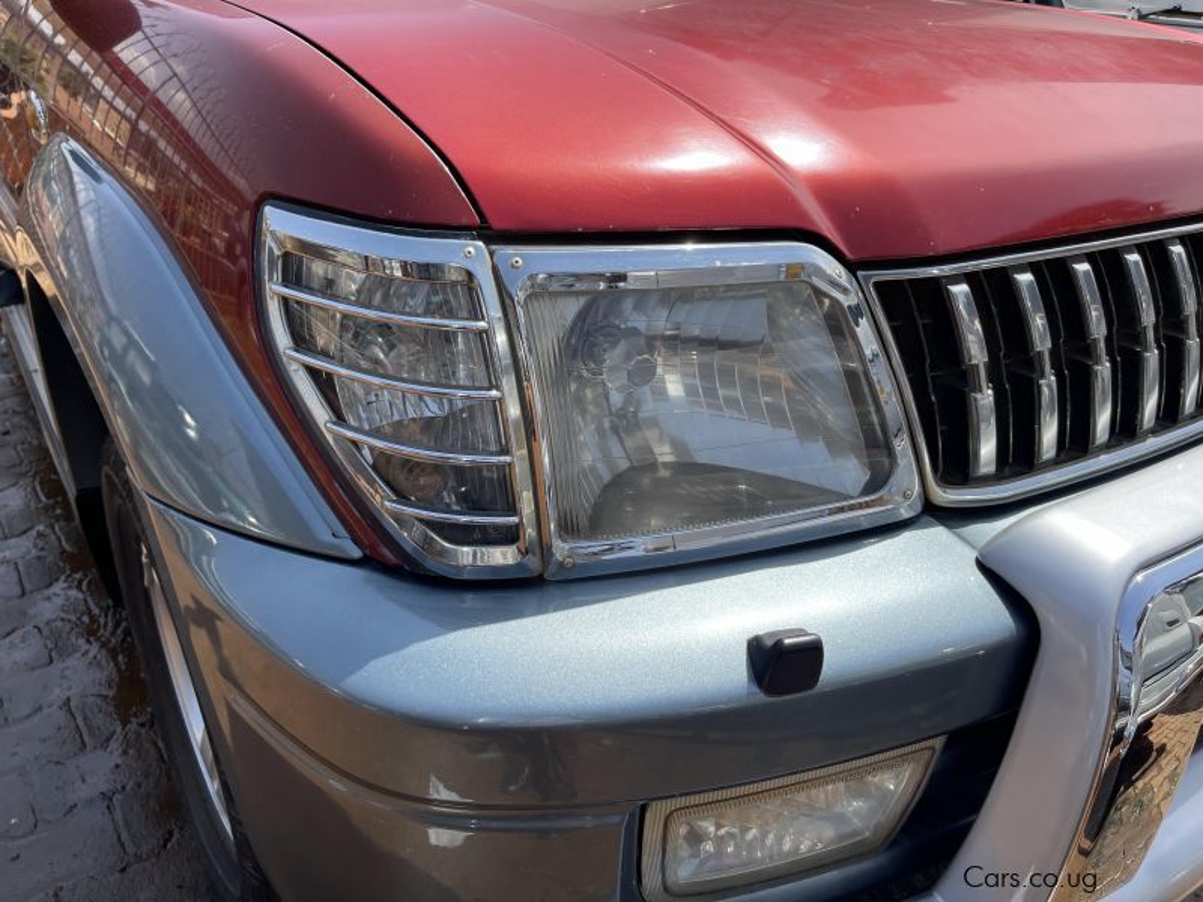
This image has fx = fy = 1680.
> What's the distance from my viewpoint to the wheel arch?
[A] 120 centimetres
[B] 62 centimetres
[A]
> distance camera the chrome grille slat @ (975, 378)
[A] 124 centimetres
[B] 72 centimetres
[A]
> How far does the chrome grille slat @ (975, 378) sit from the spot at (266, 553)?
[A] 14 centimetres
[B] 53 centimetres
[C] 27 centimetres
[B]
